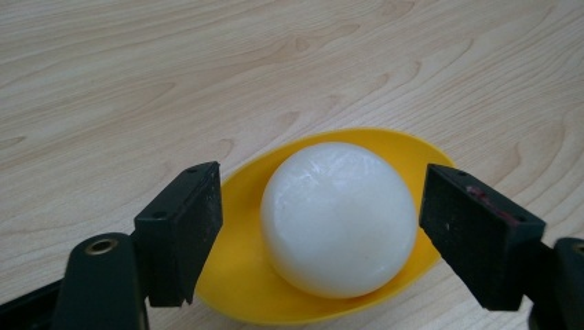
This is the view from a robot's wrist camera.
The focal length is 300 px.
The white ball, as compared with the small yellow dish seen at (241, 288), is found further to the right in the image.
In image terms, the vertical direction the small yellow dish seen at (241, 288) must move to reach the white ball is up.
